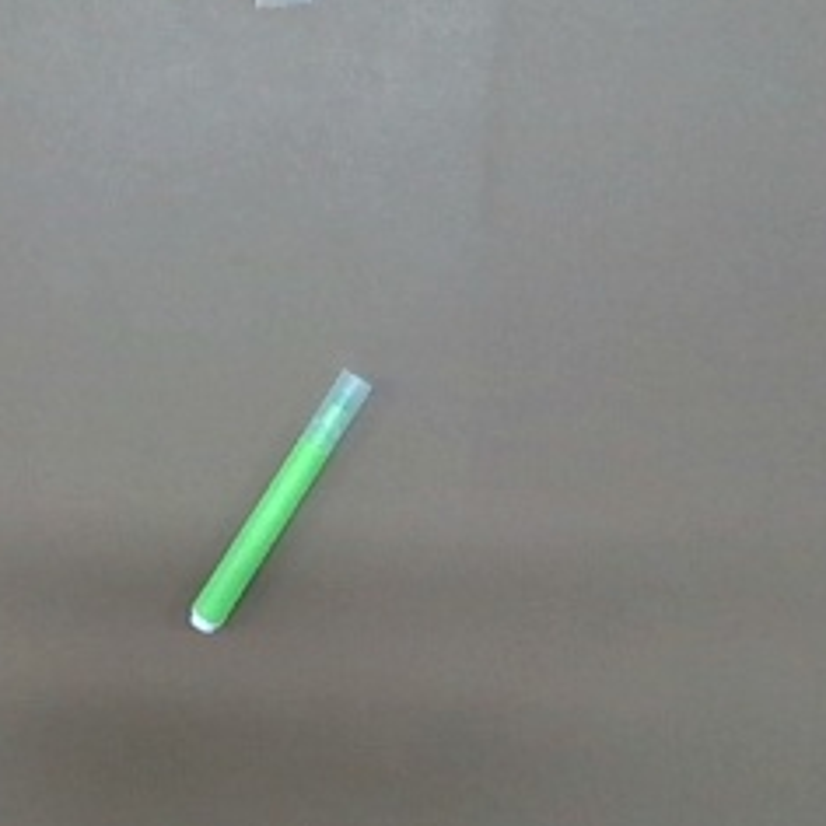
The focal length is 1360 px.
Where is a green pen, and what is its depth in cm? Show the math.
Pixel: (348, 393)
Endpoints: (197, 629), (359, 379)
Size in the image = sqrt((359 - 197)**2 + (629 - 379)**2) = 298 px
True size ~ 13.1 cm
Depth = focal length * true size / size in the image = 1360 * 13.1 / 298 = 59.8 cm
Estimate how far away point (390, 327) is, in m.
0.592
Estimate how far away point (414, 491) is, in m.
0.599
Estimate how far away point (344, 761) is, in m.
0.614
